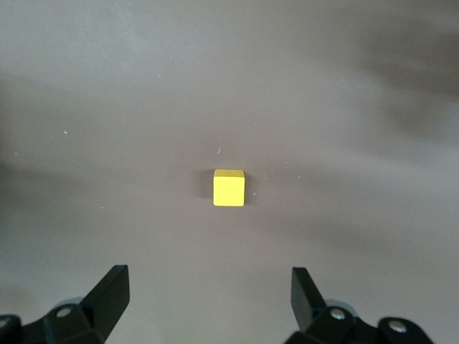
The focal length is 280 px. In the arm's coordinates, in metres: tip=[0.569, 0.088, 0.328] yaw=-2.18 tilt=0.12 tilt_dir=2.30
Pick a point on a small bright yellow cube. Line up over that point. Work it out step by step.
Small bright yellow cube: pixel (228, 180)
Going straight down, the gripper lands at: (228, 162)
Gap right in the picture ≈ 0.001 m
Gap up in the picture ≈ -0.019 m
Picture right, in the arm's axes = (cos(yaw), sin(yaw)) = (cos(-2.18), sin(-2.18)) = (-0.572, -0.820)
Picture up, in the arm's axes = (-sin(yaw), cos(yaw)) = (0.820, -0.572)
Move = gap right × picture right + gap up × picture up = 0.001 × (-0.572, -0.820) + (-0.019) × (0.820, -0.572) = (-0.016, 0.010) m
New position = tip + move = (0.569, 0.088) + (-0.016, 0.010) = (0.553, 0.098) m
Distance to move = √((-0.016)² + 0.010²) = 0.019 m
Lined up before moving (within 0.02 m)? 0.019 < 0.02, so yes
